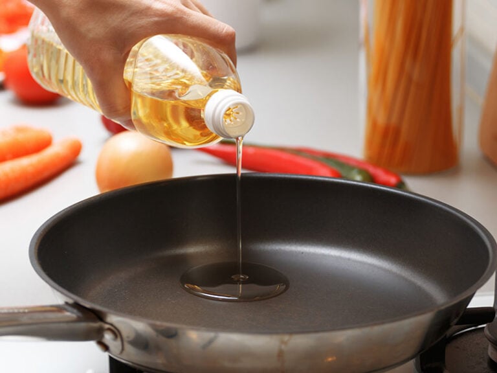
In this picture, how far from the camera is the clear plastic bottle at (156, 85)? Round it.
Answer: Roughly 89 centimeters.
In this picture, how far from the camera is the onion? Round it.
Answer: Roughly 110 centimeters.
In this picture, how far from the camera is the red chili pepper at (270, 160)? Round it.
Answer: Roughly 122 centimeters.
